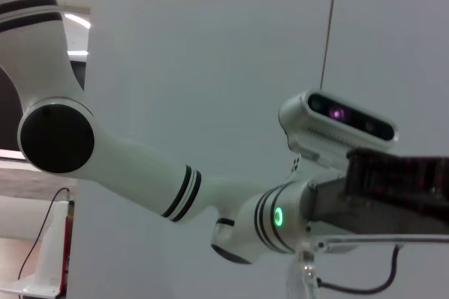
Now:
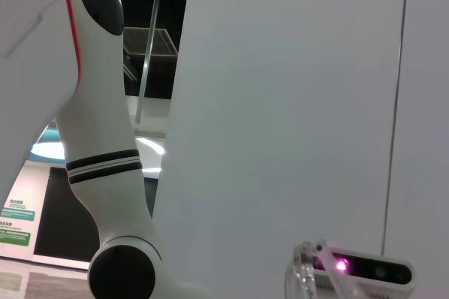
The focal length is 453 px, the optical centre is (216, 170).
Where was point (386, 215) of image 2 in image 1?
[321, 87]
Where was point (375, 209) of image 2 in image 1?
[311, 82]
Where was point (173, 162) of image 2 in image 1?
[104, 33]
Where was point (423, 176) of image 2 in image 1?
[359, 47]
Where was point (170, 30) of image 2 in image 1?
out of view
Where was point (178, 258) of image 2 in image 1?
[115, 134]
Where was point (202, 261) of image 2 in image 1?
[140, 137]
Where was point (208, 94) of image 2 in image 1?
out of view
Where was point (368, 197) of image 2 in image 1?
[305, 69]
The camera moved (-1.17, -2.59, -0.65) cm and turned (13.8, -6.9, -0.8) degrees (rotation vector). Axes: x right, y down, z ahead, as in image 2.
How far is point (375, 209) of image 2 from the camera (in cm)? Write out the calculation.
Match in image 1: (311, 82)
Lens distortion: small
With the camera's turn undone = (311, 82) rotated by (-13.8, 6.9, 0.8) degrees = (368, 193)
Disparity in y = 193 − 209 = -16 px
Pixels from centre = 193 − 170 = 23 px
Depth = (focal length × move down − pixels from centre × move ahead) / disparity = (453 × (-2.59) − 23 × (-0.65)) / (-16) = (-1173.27 − (-14.95)) / (-16) = -1158.32 / (-16) = 72.4 cm
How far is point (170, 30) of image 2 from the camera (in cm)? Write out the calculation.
Match in image 1: out of view, so can't triangulate
Depth ≈ 340.4 cm
